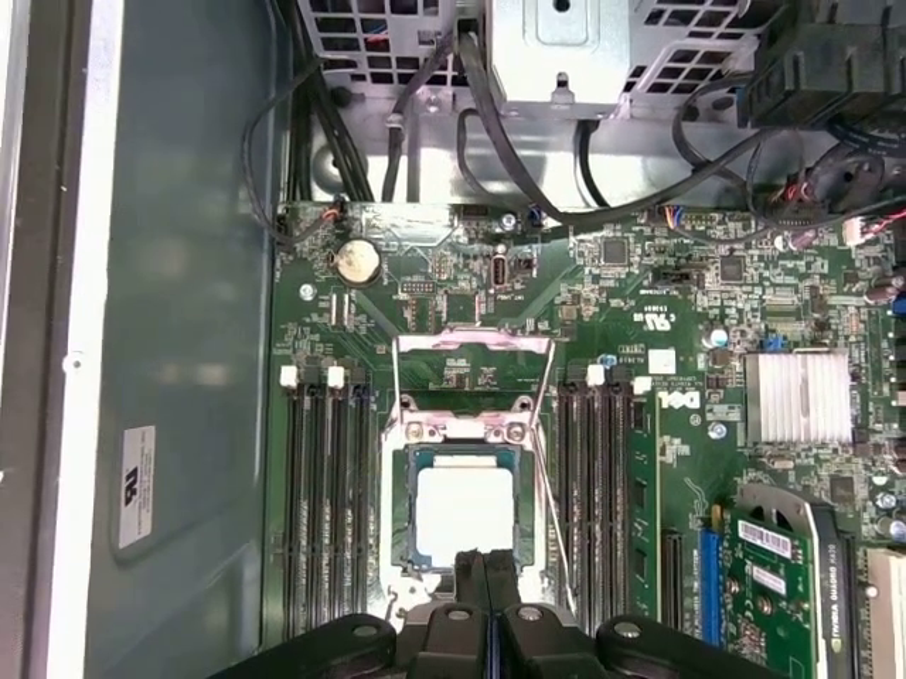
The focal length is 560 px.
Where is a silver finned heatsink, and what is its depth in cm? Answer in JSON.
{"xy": [797, 392], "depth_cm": 25.9}
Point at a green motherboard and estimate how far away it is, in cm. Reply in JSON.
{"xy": [596, 352], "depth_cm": 26.7}
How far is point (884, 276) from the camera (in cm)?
27.4
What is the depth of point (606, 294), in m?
0.269
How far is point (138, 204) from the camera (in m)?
0.145
